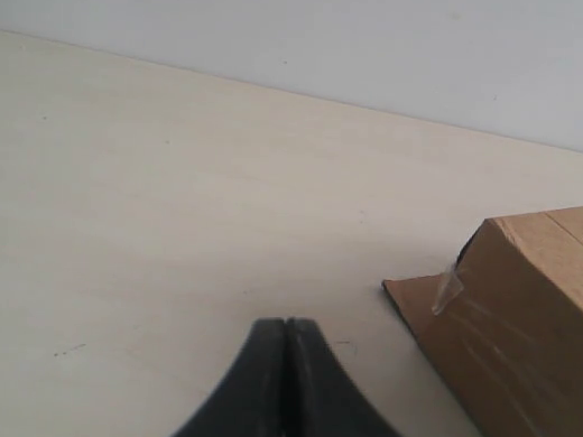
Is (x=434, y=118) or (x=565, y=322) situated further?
(x=434, y=118)

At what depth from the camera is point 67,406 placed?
0.292 m

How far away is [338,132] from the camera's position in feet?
2.029

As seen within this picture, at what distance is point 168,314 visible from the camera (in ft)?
1.167

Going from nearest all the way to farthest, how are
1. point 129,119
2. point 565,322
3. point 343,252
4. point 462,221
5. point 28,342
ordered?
point 565,322 < point 28,342 < point 343,252 < point 462,221 < point 129,119

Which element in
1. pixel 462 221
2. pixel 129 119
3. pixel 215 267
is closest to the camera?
pixel 215 267

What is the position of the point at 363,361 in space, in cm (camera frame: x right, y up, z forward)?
(4.6, -9.1, 35.5)

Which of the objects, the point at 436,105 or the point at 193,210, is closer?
the point at 193,210

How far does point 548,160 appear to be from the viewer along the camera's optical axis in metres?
0.659

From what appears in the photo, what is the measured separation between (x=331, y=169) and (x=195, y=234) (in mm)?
177

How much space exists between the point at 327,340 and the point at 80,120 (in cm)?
33.4

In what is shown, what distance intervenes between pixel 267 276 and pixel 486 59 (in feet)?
1.335

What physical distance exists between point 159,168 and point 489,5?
39.6 centimetres

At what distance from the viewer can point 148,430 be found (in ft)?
0.949

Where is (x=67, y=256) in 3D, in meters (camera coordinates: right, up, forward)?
(-0.154, -0.026, 0.381)

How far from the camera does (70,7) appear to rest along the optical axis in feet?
2.118

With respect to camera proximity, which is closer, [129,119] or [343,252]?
[343,252]

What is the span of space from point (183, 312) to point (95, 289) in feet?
0.193

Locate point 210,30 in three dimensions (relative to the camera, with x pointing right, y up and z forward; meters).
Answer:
(-0.096, 0.221, 0.648)

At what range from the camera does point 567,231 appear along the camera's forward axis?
0.321 metres

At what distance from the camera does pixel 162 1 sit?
632 millimetres

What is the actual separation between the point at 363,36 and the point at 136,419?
19.43 inches

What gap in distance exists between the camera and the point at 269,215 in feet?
1.522
